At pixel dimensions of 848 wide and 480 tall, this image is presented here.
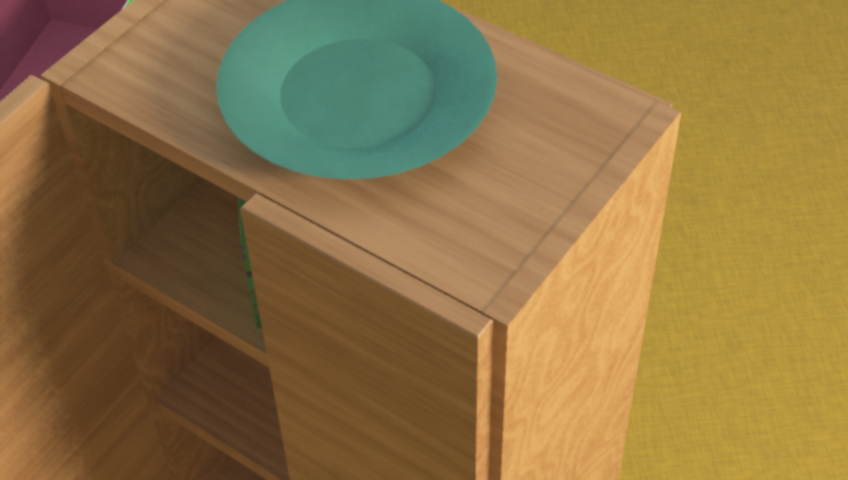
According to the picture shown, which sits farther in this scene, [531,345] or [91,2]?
[91,2]

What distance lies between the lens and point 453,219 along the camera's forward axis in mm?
758

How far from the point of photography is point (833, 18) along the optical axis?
6.208 ft

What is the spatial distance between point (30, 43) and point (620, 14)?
800mm

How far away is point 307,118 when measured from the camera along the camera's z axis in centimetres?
80.4

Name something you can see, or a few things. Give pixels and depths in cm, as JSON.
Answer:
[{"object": "plate", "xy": [356, 85], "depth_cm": 82.1}]

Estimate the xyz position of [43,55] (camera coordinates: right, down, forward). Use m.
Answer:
(-0.511, -0.248, 1.872)

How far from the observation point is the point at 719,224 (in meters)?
1.661

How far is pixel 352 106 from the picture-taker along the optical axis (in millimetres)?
810

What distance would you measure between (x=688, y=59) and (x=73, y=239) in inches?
43.98

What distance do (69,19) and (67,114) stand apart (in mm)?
1112

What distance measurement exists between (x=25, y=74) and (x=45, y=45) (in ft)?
0.193

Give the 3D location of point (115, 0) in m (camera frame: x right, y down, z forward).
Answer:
(-0.409, -0.318, 1.851)

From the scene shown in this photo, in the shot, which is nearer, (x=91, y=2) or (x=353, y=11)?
(x=353, y=11)

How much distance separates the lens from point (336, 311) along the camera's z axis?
0.780m

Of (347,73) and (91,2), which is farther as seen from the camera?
(91,2)

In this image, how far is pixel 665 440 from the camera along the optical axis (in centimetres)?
147.1

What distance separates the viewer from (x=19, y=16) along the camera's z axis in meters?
1.837
